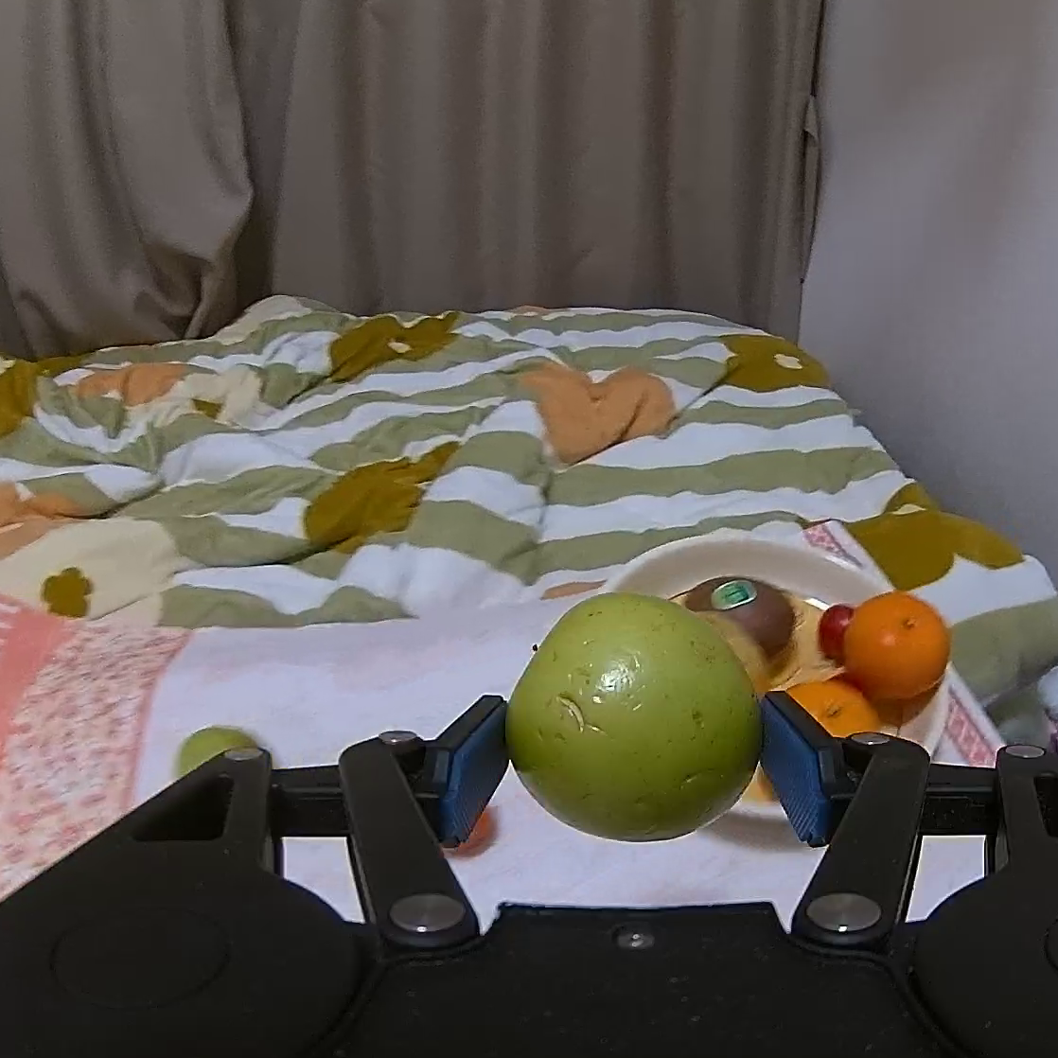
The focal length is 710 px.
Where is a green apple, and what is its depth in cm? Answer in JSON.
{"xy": [633, 724], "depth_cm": 12.5}
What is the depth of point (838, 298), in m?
1.27
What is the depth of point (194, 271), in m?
1.06
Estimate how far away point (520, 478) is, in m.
0.81
